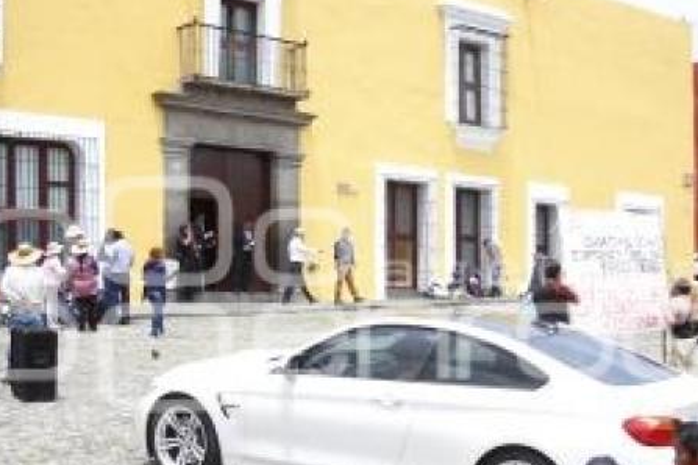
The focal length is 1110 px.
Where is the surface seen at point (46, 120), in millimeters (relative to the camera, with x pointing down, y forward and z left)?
(-1969, 20178, 5365)

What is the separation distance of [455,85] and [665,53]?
983cm

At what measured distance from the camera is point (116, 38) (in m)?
21.3

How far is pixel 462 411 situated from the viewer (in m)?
7.28

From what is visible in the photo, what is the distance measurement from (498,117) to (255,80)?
7.49m

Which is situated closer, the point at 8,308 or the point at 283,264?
the point at 8,308

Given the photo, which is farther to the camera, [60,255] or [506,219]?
[506,219]

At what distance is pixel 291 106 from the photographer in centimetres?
2380

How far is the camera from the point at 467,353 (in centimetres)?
754

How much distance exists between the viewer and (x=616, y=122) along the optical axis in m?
31.8

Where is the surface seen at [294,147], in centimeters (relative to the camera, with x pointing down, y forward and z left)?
(-181, 2394, 116)

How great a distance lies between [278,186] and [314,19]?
3817mm

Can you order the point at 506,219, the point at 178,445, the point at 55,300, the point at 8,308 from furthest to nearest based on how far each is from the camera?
1. the point at 506,219
2. the point at 55,300
3. the point at 8,308
4. the point at 178,445

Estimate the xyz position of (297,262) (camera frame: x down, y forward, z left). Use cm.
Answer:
(65, 2354, 108)

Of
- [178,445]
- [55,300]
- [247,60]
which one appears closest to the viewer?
[178,445]

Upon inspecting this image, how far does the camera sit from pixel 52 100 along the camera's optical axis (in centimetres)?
2033

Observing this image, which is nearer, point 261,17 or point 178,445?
point 178,445

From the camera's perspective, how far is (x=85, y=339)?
55.6ft

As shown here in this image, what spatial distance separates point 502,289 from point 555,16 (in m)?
7.84

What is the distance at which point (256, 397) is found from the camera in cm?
829

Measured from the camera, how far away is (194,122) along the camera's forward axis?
2233 cm

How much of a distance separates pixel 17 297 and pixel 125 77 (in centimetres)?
909

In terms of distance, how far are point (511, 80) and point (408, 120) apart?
3785 millimetres
